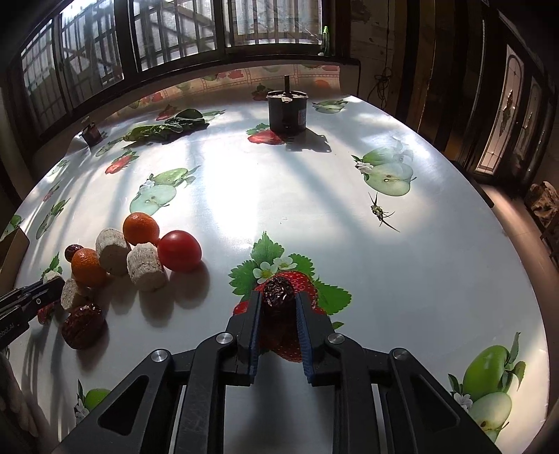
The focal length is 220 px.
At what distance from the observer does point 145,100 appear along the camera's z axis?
0.456m

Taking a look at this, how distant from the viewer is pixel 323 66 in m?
0.399

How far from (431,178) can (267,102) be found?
15.71 inches

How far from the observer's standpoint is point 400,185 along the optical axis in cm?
19.4

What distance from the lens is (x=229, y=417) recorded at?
0.086 meters

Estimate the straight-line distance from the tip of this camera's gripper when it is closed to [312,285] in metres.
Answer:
0.026

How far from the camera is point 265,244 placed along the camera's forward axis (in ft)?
0.532

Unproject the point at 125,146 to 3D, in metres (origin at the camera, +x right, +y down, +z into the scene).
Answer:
(-0.323, -0.204, 0.345)

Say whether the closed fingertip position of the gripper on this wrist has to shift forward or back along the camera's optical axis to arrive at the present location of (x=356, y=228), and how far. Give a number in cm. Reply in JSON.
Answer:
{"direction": "forward", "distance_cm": 3.9}

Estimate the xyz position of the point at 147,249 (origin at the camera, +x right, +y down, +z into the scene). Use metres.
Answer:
(-0.093, 0.006, 0.136)

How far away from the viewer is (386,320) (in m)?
0.118

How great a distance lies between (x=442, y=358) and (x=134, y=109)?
0.825 meters

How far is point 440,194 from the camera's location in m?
0.164

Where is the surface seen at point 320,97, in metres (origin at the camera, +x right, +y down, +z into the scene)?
(0.108, -0.352, 0.433)

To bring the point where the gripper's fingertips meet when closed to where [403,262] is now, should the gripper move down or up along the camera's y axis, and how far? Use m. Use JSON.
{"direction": "up", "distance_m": 0.020}

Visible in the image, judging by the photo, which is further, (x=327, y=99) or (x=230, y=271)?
(x=327, y=99)

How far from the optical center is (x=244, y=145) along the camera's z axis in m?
0.273

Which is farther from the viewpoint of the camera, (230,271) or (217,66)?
(217,66)

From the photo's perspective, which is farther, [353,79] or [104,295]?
[353,79]

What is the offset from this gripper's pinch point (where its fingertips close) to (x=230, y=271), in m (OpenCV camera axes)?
(-0.033, -0.015, 0.019)

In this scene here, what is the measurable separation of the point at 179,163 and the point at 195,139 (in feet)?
0.254

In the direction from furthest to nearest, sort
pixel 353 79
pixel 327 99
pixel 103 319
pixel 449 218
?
pixel 353 79 > pixel 327 99 > pixel 449 218 > pixel 103 319

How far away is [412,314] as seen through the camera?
0.387 ft

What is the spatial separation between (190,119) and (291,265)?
34.9 cm

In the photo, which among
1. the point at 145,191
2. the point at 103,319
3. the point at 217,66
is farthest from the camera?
the point at 217,66

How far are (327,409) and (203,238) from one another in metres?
0.152

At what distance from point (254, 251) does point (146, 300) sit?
0.091 m
